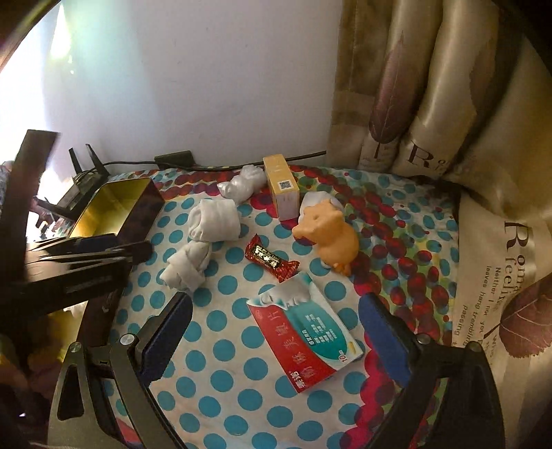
For the surface at (275, 155) versus the surface at (247, 284), the deeper object is the surface at (275, 155).
From the lens, the medicine box at (305, 332) is about 17.9 cm away.
In this image, the depth of the surface at (294, 203) is roughly 26.4 cm.
The surface at (131, 344) has a depth from the camera of 6.3 cm.
The surface at (144, 169) lies at roughly 41.5 cm from the camera.
In the depth comparison of the surface at (98, 291) and the surface at (250, 105), the closer one is the surface at (98, 291).
Measured point to point, the medicine box at (305, 332) and the surface at (98, 291) are 16.9 cm apart.
